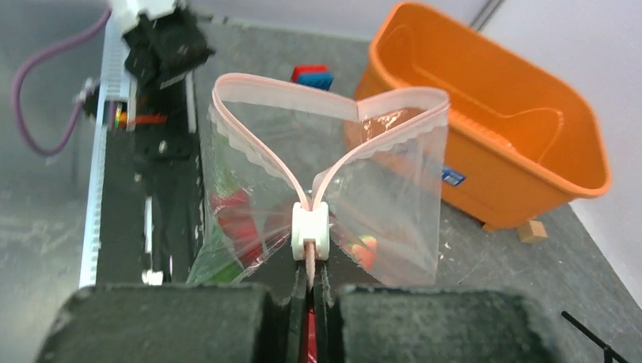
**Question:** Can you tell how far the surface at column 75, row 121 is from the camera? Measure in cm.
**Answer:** The camera is 44.1 centimeters from the surface at column 75, row 121.

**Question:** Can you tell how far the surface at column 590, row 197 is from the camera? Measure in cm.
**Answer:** Looks like 43.9 centimeters.

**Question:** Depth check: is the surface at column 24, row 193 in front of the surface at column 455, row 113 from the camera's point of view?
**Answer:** Yes

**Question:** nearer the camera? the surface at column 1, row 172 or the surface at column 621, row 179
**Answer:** It's the surface at column 1, row 172.

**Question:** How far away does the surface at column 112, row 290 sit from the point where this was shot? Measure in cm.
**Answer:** Somewhere near 3.3 centimeters.

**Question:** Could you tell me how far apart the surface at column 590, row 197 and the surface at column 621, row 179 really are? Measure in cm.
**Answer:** ~29.9 centimeters

